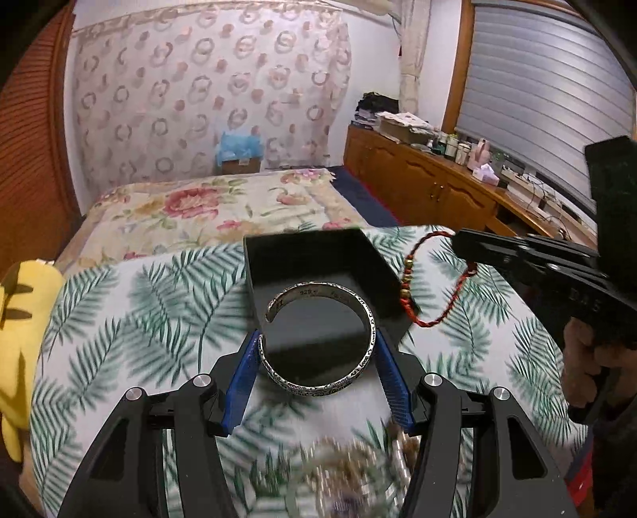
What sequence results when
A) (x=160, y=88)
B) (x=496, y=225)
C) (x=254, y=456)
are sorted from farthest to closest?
(x=160, y=88), (x=496, y=225), (x=254, y=456)

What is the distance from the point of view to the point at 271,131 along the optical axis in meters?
1.767

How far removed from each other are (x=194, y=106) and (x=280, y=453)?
2.061 m

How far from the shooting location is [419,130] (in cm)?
139.5

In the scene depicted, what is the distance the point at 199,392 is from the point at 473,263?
163 mm

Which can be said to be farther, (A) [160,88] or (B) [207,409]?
(A) [160,88]

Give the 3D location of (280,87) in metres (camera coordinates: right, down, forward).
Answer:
(-0.305, -1.469, 1.539)

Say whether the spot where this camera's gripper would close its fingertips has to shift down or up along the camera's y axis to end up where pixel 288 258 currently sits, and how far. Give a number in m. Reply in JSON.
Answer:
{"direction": "up", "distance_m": 0.049}

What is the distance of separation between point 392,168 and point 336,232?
5.377 feet

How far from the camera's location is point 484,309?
0.921 ft

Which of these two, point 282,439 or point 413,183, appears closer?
point 282,439

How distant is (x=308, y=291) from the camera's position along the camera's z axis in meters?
0.136

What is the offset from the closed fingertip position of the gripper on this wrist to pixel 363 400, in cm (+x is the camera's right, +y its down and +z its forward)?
(3.8, 7.3, 5.2)

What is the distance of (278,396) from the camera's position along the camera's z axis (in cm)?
17.7

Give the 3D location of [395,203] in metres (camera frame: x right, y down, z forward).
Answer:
(0.567, -0.498, 1.699)

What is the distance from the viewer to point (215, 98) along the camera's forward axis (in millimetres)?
1409

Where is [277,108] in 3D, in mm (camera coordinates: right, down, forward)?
(-330, -1327, 1656)

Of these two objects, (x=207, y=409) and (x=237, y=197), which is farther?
(x=237, y=197)

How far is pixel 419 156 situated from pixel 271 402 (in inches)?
64.98

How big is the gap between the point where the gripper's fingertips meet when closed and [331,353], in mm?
63

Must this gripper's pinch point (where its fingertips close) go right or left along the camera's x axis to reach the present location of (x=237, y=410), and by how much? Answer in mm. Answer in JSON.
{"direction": "left", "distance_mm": 29}

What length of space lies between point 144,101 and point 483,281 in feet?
7.118

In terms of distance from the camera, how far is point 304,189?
1.188 m

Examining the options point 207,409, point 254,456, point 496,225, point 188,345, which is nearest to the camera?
point 207,409

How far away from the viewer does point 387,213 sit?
3.538 ft

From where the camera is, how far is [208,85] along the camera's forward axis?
1308mm

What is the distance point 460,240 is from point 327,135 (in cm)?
216.4
